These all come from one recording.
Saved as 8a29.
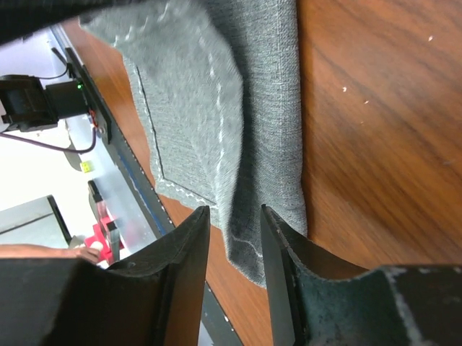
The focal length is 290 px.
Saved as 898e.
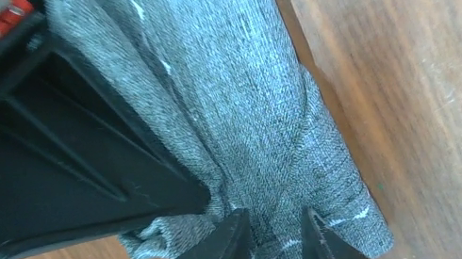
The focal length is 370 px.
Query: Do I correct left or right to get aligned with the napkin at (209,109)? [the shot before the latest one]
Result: Left
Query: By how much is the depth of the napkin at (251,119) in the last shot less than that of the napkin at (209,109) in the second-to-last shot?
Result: 5.6 centimetres
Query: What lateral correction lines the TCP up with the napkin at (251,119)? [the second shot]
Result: 0.9 centimetres left
